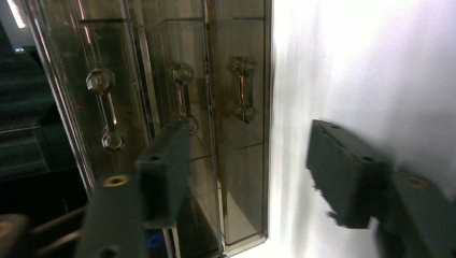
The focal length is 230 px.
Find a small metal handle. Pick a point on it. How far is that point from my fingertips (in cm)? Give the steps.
Where the fingertips would meet: at (249, 142), depth ≈ 11.2 cm
Small metal handle: at (244, 65), depth ≈ 12.2 cm
Forward = object depth - fingertip depth = 12.2 - 11.2 = 1.0 cm
Right of the fingertips ≈ -0.1 cm
Down from the fingertips ≈ -4.0 cm
Total distance = sqrt(forward^2 + right^2 + down^2) = sqrt(1.0^2 + (-0.1)^2 + (-4.0)^2) = 4.1 cm
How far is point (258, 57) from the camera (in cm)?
12.4
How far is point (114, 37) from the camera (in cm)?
9.6
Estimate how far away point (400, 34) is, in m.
0.07
